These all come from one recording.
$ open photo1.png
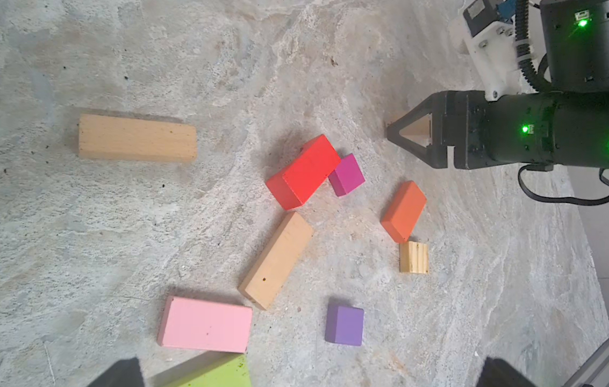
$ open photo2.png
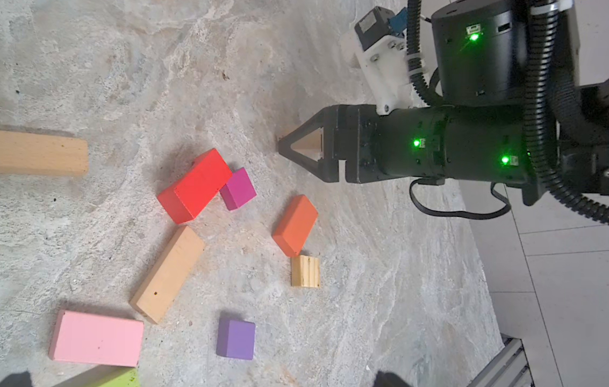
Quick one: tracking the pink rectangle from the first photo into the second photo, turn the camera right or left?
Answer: left
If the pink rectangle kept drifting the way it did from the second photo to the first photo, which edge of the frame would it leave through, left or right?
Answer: right
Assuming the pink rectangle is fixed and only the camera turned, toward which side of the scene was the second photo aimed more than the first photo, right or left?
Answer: right
